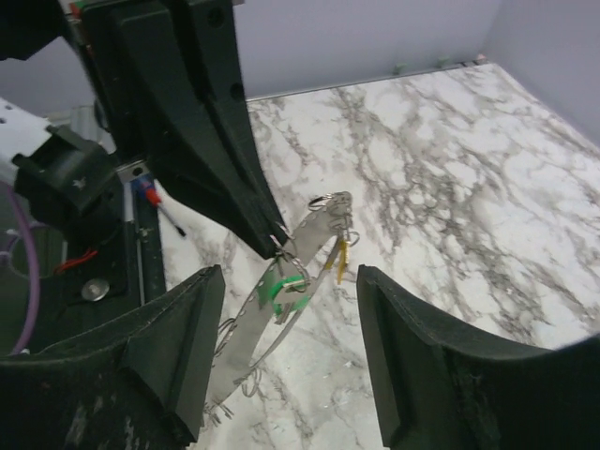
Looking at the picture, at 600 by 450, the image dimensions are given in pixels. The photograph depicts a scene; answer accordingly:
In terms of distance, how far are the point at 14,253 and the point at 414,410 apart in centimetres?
54.7

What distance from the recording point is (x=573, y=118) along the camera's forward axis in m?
0.649

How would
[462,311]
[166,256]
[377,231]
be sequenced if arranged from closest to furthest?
[462,311] → [166,256] → [377,231]

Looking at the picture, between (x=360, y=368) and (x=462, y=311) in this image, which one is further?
(x=462, y=311)

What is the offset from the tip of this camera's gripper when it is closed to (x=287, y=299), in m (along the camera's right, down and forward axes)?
(-0.003, 0.020, 0.053)

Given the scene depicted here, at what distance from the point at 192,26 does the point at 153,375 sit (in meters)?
0.137

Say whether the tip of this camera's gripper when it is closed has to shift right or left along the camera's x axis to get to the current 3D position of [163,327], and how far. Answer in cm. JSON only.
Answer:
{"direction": "left", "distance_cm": 2.8}

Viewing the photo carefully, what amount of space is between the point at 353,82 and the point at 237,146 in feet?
1.979

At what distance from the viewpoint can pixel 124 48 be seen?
0.140 metres

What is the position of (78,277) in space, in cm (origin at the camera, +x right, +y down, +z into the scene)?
(-26.9, 5.9, 43.6)

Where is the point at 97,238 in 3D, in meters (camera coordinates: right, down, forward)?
(-0.253, 0.013, 0.451)

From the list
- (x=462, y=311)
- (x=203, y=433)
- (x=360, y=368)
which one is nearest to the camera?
(x=203, y=433)

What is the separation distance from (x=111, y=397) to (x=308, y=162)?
52.6cm

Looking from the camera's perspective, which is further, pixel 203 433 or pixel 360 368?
pixel 360 368

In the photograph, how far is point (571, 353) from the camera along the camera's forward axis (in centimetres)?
3.6

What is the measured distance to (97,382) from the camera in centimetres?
6.2

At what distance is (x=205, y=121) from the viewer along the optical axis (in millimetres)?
168

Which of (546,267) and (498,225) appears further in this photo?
(498,225)

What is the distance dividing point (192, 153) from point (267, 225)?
0.050 meters

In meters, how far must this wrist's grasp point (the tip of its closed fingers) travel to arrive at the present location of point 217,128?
0.080

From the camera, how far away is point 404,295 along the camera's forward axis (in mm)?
105

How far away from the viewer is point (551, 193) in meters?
0.547

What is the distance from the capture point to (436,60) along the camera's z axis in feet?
2.601

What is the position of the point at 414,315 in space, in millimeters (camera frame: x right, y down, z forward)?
(27, 21, 90)

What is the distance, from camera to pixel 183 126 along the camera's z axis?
0.533 feet

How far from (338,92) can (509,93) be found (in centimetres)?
33.2

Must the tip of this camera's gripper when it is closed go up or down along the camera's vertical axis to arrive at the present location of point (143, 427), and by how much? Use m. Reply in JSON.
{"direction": "down", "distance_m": 0.024}
